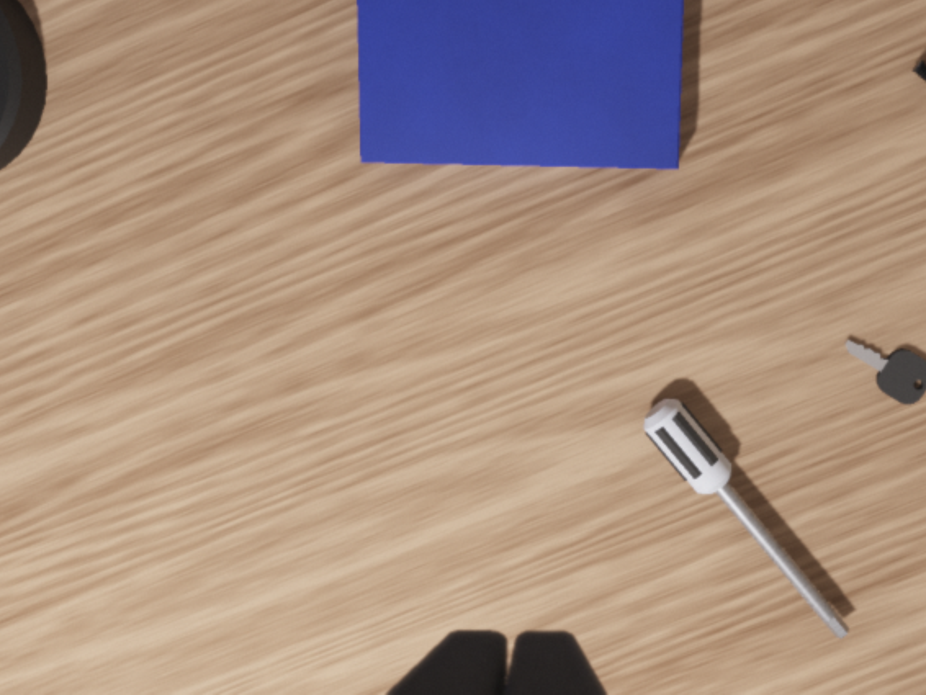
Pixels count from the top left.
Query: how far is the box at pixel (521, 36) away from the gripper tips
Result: 11.7 inches.
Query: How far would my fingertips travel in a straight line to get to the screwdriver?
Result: 11.9 inches.
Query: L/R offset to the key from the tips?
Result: Right 5.0 inches.
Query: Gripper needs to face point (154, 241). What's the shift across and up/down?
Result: Left 6.8 inches, up 0.1 inches.
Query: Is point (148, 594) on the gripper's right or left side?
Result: Left.
